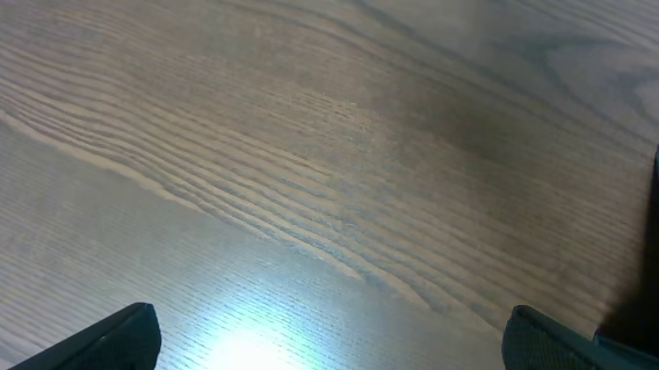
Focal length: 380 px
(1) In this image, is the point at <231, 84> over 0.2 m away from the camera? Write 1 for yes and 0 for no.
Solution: 1
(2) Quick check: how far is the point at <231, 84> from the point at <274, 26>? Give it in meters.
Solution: They're about 0.070 m apart.
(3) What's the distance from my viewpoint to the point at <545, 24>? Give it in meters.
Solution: 0.352 m.
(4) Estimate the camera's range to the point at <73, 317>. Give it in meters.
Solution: Roughly 0.339 m from the viewpoint.
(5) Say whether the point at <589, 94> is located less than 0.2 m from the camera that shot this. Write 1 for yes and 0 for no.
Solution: 0
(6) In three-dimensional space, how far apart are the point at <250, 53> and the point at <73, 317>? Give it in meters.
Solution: It's about 0.295 m.
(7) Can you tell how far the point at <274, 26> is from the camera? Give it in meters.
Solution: Somewhere near 0.366 m.
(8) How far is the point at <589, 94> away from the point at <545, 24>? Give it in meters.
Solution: approx 0.076 m
